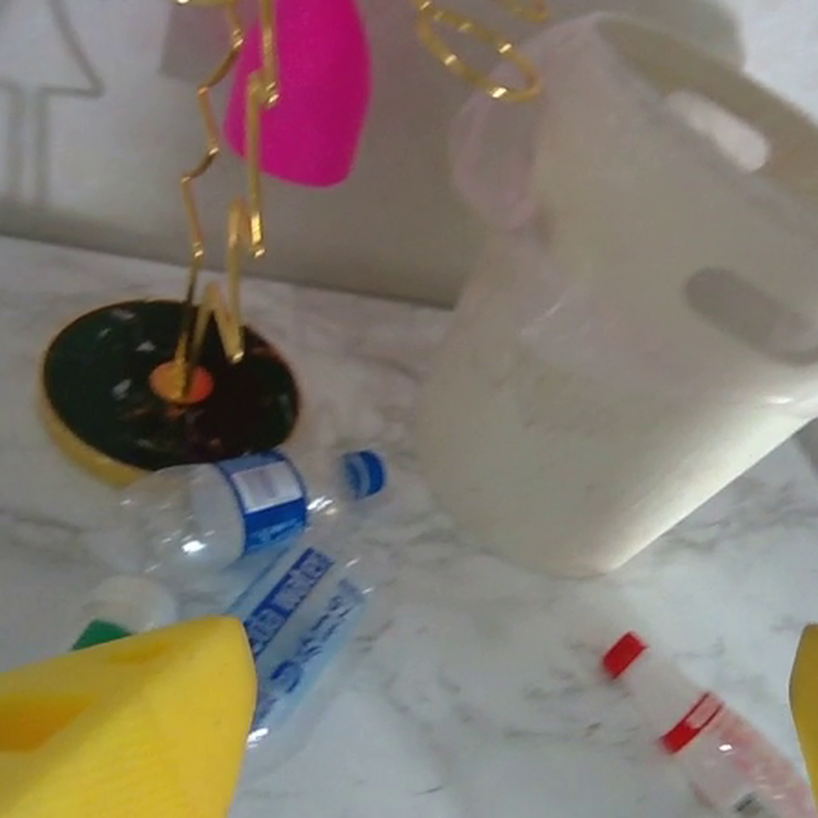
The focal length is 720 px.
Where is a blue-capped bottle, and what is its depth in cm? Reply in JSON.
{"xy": [192, 519], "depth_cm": 37.1}
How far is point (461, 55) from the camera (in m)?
0.507
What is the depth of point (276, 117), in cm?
41.5
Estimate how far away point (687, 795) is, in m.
0.459
